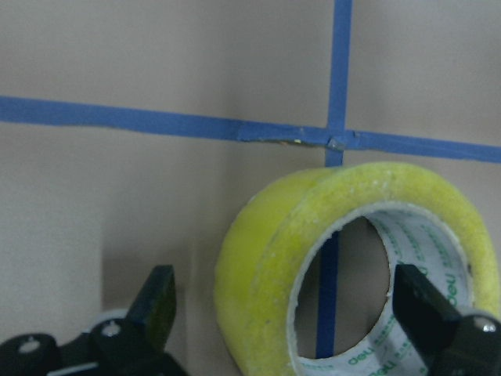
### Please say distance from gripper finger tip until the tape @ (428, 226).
6.3 centimeters

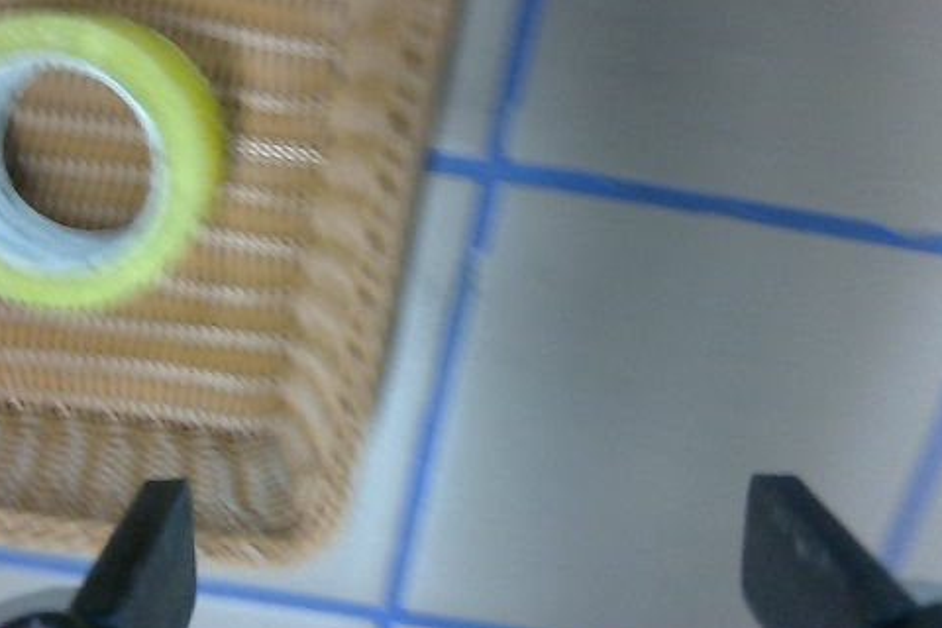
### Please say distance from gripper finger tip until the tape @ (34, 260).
26.5 centimeters

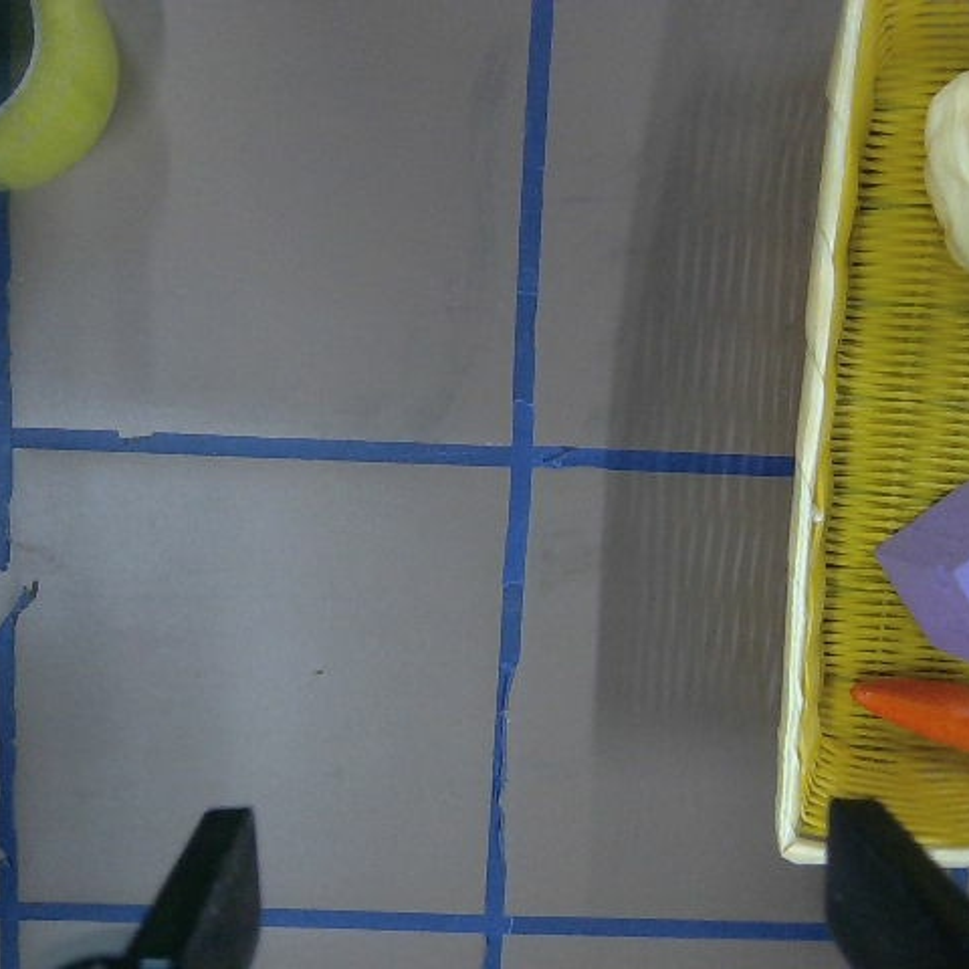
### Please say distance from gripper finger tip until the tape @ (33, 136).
35.5 centimeters

